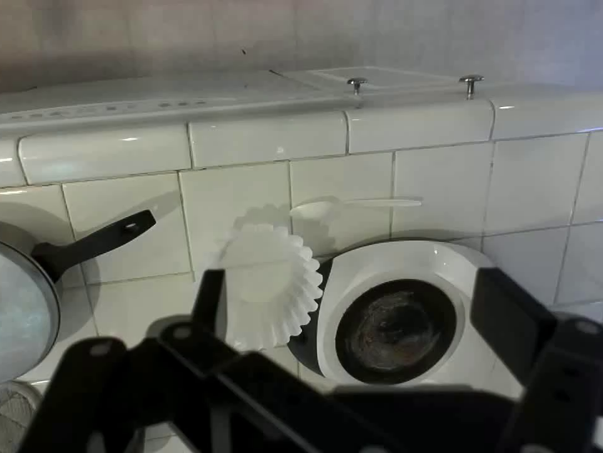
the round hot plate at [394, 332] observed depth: 515 millimeters.
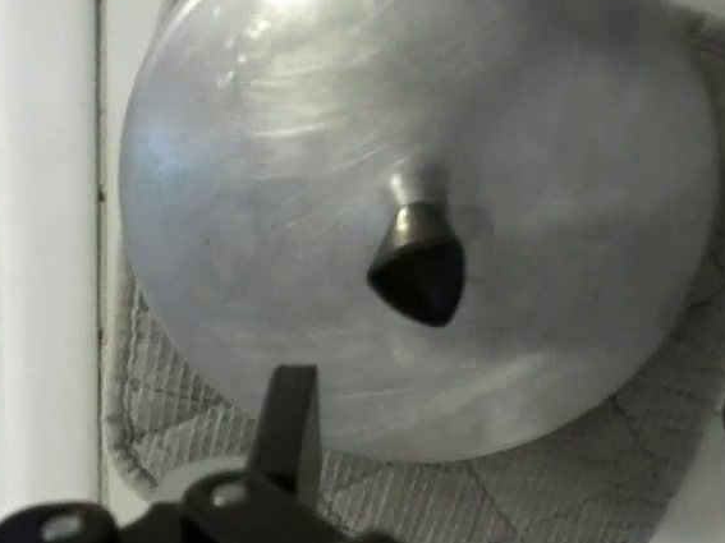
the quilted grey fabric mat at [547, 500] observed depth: 294 millimeters.
